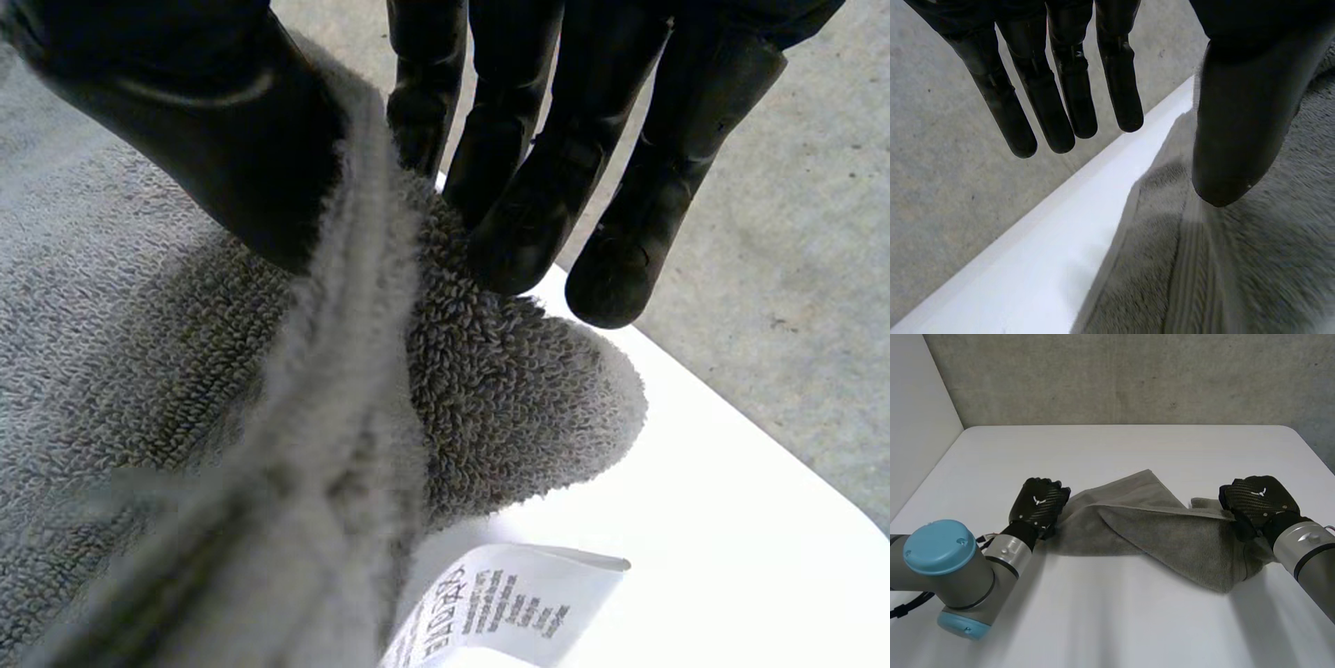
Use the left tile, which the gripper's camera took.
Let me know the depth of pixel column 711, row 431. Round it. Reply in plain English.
Somewhere near 58cm.

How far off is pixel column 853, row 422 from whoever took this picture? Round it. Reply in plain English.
About 60cm from the camera.

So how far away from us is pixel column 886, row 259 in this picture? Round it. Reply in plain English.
55cm or so.

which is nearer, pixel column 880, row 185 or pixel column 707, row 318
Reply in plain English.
Pixel column 880, row 185.

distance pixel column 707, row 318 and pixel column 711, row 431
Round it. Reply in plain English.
~14cm

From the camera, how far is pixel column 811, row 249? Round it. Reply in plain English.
Maybe 58cm.

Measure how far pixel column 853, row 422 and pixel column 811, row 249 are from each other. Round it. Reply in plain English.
It's about 20cm.

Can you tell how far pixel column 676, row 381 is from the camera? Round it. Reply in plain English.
Maybe 62cm.

